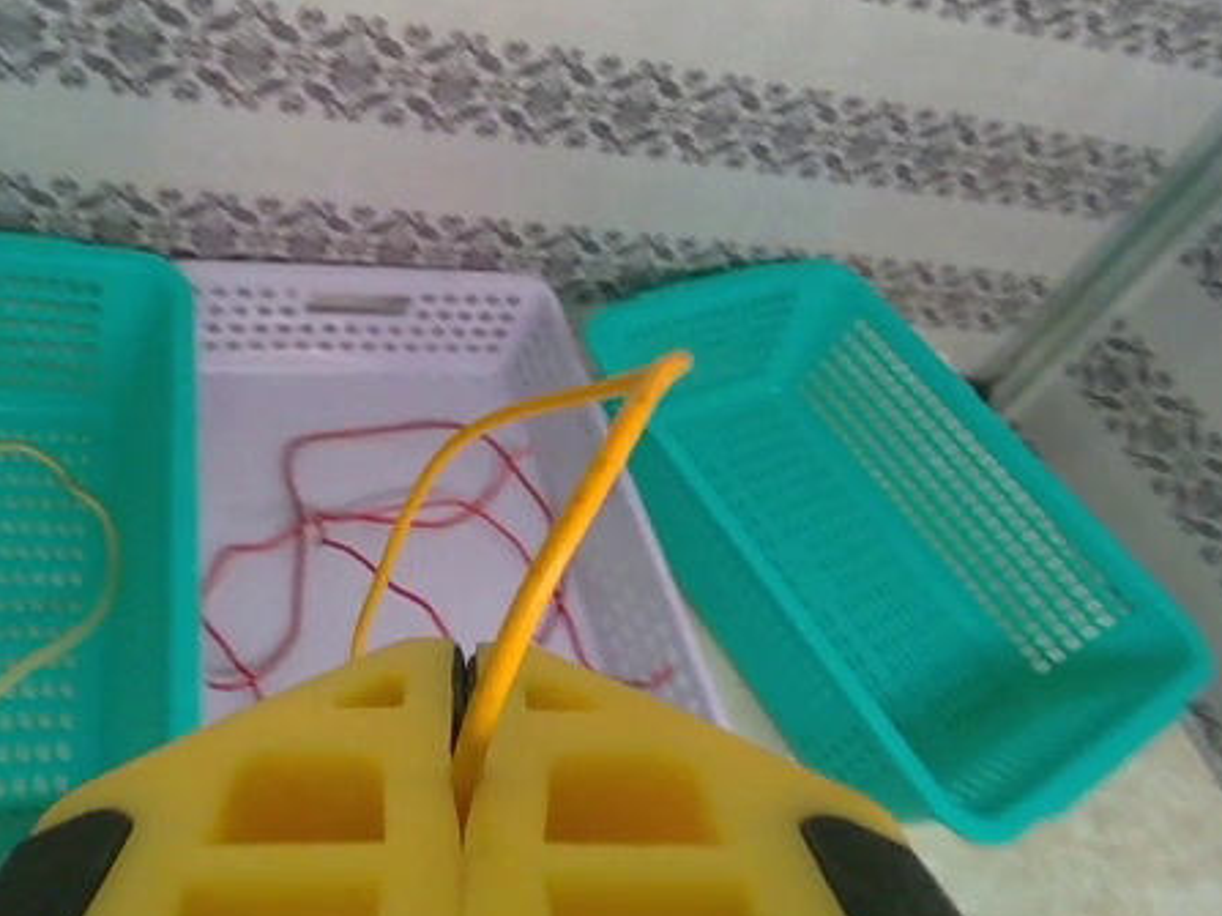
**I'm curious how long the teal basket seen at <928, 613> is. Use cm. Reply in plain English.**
About 35.7 cm, I think.

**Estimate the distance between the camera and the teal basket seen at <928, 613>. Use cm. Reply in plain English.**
Its depth is about 71.6 cm.

